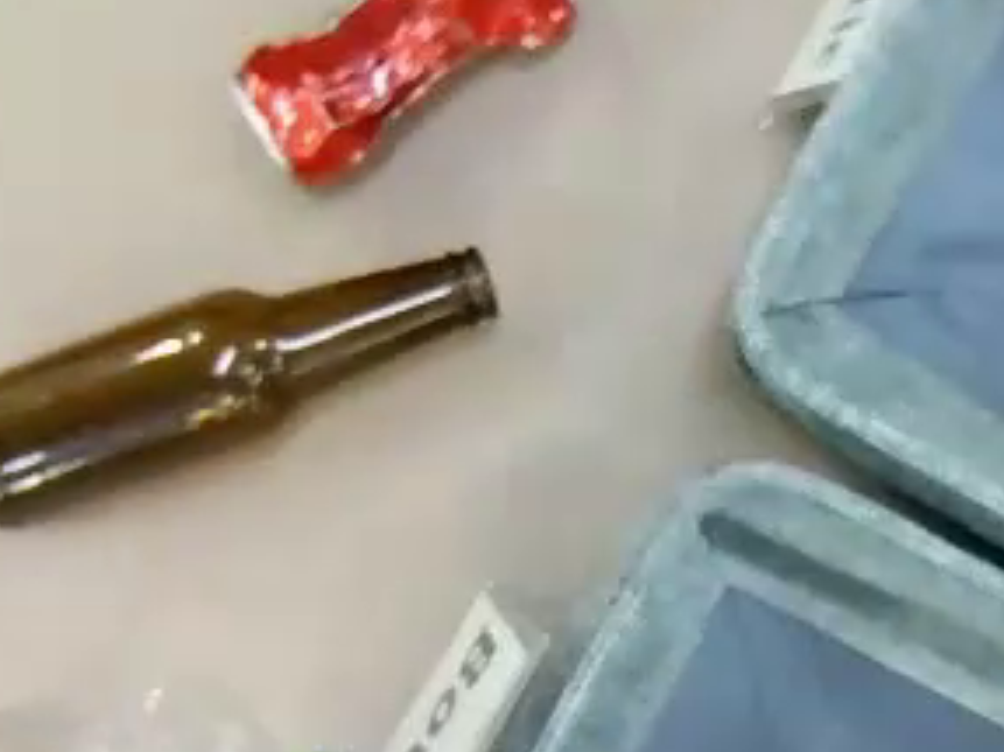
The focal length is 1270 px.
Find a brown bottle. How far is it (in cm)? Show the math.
Position in the image: (197, 376)
Opposite edges: (196, 302), (245, 436)
Apparent size = √((245 − 196)² + (436 − 302)²) = 143 px
Real size ≈ 4.7 cm
Distance = focal length × real size / apparent size = 1270 × 4.7 / 143 = 41.7 cm
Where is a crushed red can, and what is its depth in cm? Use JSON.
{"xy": [320, 96], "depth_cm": 40.0}
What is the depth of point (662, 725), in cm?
42.9
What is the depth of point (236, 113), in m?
0.446
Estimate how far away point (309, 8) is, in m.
0.450
